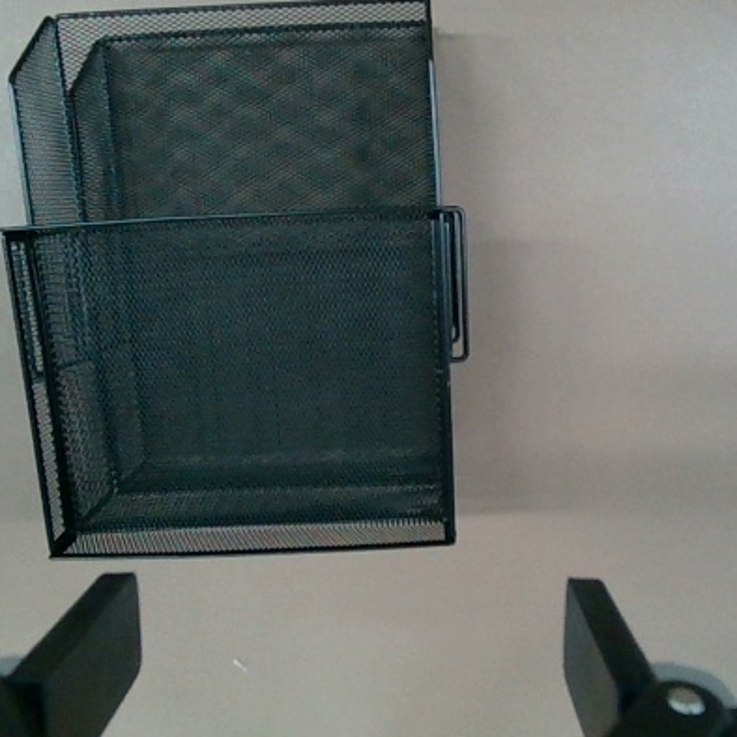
<question>What's the real length of the organizer, longest dimension? Tell me briefly.</question>
<answer>Best guess, 38 centimetres.</answer>
<question>How wide is the organizer, so I know how far to open the claw? Tell me briefly.</question>
<answer>Maybe 26 centimetres.</answer>
